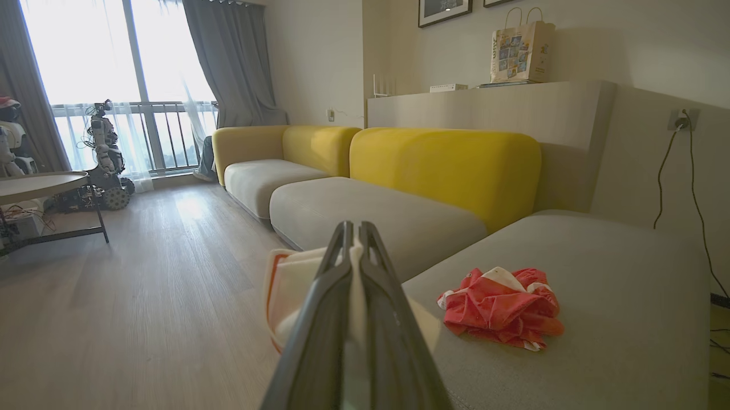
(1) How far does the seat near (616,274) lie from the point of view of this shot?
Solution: 654 mm, roughly.
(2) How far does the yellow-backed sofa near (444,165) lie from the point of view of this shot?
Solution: 1297 mm, roughly.
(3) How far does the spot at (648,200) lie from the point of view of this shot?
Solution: 1108 mm, roughly.
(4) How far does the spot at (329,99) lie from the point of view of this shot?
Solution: 2507 mm, roughly.
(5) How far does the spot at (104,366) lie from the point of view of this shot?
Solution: 848 mm, roughly.
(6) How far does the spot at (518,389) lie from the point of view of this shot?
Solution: 402 mm, roughly.
